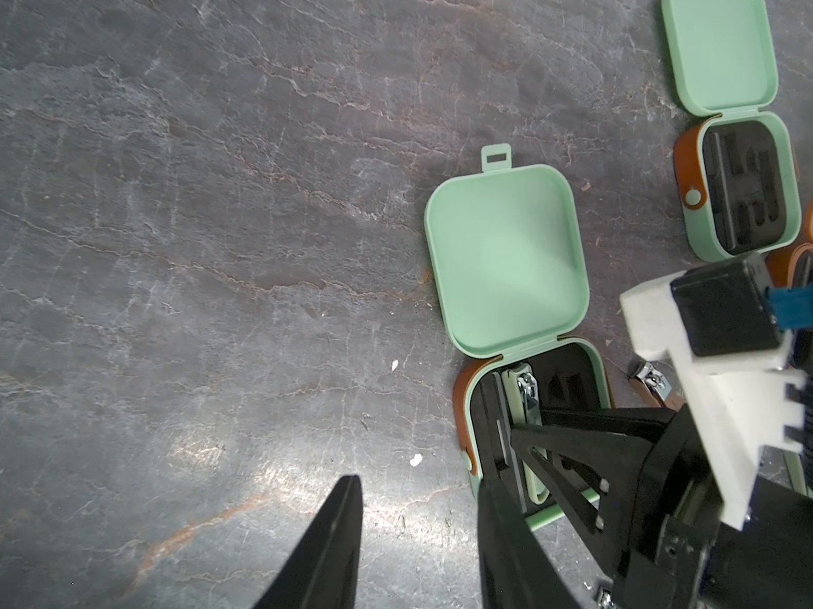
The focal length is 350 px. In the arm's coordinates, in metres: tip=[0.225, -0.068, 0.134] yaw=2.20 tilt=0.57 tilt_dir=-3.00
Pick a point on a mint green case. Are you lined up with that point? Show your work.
Mint green case: pixel (500, 221)
Where the gripper would land: (358, 395)
Error right in the picture ≈ 0.092 m
Error up in the picture ≈ 0.105 m
Picture right, in the arm's axes = (cos(yaw), sin(yaw)) = (cos(2.20), sin(2.20)) = (-0.589, 0.808)
Picture up, in the arm's axes = (-sin(yaw), cos(yaw)) = (-0.808, -0.589)
Move = error right × picture right + error up × picture up = 0.092 × (-0.589, 0.808) + 0.105 × (-0.808, -0.589) = (-0.139, 0.012) m
Goal = tip + move = (0.225, -0.068) + (-0.139, 0.012) = (0.086, -0.056) m
Length of the move = √((-0.139)² + 0.012²) = 0.140 m
Lined up (within 0.02 m)? 0.140 ≥ 0.02, so no
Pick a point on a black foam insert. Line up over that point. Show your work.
Black foam insert: pixel (738, 145)
Where the gripper would land: (358, 395)
Error right in the picture ≈ 0.313 m
Error up in the picture ≈ 0.177 m
Picture right, in the arm's axes = (cos(yaw), sin(yaw)) = (cos(2.20), sin(2.20)) = (-0.589, 0.808)
Picture up, in the arm's axes = (-sin(yaw), cos(yaw)) = (-0.808, -0.589)
Move = error right × picture right + error up × picture up = 0.313 × (-0.589, 0.808) + 0.177 × (-0.808, -0.589) = (-0.327, 0.149) m
Goal = tip + move = (0.225, -0.068) + (-0.327, 0.149) = (-0.102, 0.081) m
Length of the move = √((-0.327)² + 0.149²) = 0.359 m
Lined up before the move (within 0.02 m)? 0.359 ≥ 0.02, so no
